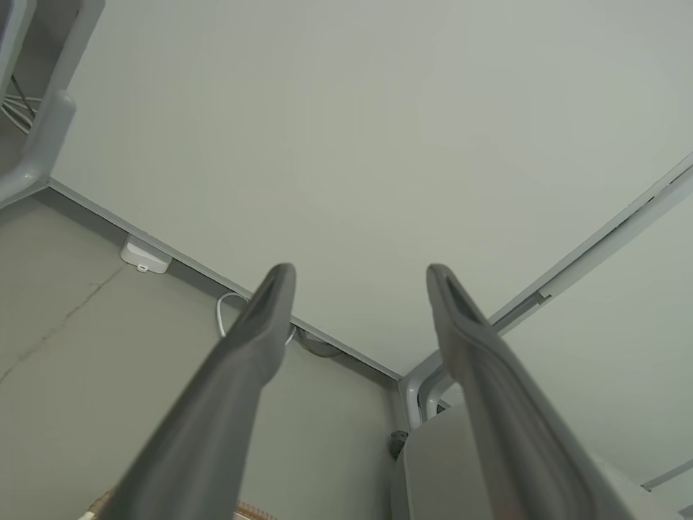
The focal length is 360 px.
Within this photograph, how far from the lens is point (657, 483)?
122.4cm

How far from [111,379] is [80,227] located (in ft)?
1.141

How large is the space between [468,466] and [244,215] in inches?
23.86

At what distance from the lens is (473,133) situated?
2.061ft

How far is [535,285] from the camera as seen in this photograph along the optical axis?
809 millimetres

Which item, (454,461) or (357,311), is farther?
(357,311)

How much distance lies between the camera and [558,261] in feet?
2.534

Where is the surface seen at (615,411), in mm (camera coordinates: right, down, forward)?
(851, 482, 1049)

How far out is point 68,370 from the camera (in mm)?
556

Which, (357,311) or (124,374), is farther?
(357,311)

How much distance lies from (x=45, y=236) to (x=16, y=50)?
34.6 cm

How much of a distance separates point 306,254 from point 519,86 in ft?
1.699

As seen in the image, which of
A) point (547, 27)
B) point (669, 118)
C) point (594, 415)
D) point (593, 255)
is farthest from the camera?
point (594, 415)

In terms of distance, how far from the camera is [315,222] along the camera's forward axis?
2.388 ft

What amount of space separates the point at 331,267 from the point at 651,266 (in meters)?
0.750

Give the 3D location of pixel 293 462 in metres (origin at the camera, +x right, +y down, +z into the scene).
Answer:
(-0.099, 0.385, 0.686)

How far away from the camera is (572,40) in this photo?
1.773 feet

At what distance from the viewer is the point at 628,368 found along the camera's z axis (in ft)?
3.108

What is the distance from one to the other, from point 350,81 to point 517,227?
0.451 m

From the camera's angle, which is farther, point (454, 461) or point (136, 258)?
point (136, 258)

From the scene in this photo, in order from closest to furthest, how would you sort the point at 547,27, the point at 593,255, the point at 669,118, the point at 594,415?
the point at 547,27, the point at 669,118, the point at 593,255, the point at 594,415

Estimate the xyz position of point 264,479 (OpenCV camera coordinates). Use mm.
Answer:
(-141, 381, 630)

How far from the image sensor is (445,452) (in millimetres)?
632
